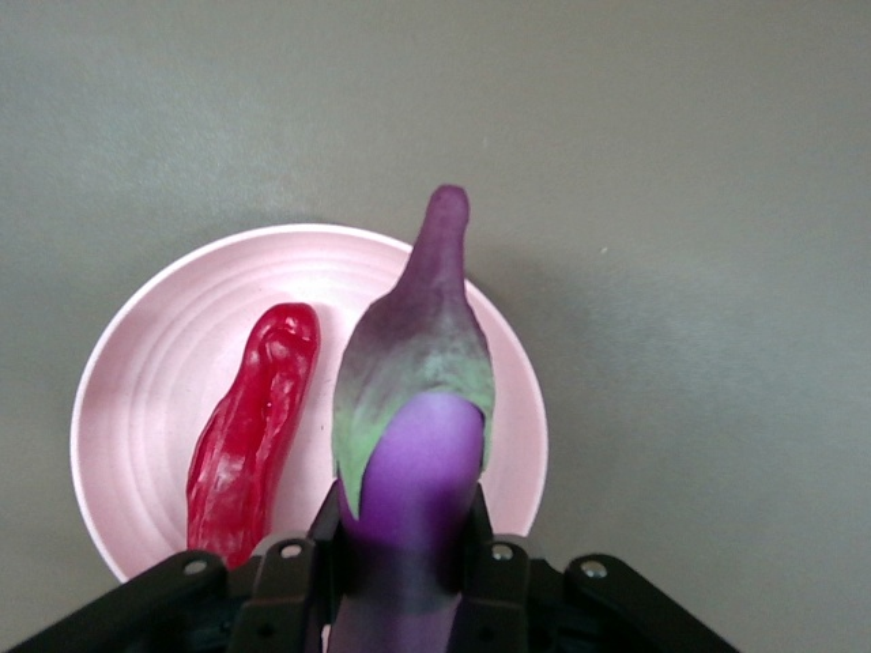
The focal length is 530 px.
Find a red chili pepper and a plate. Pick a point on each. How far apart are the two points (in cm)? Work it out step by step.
Red chili pepper: at (247, 438), depth ~ 20.9 cm
Plate: at (161, 366), depth ~ 22.8 cm
Offset in the image plane ~ 5.2 cm
Depth offset = 22.8 - 20.9 = 1.9 cm
Straight-line distance = sqrt(offset in the image plane**2 + depth offset**2) = sqrt(5.2**2 + 1.9**2) = 5.5 cm
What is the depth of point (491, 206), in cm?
23.9
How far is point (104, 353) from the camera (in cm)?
20.7
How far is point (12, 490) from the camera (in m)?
0.239
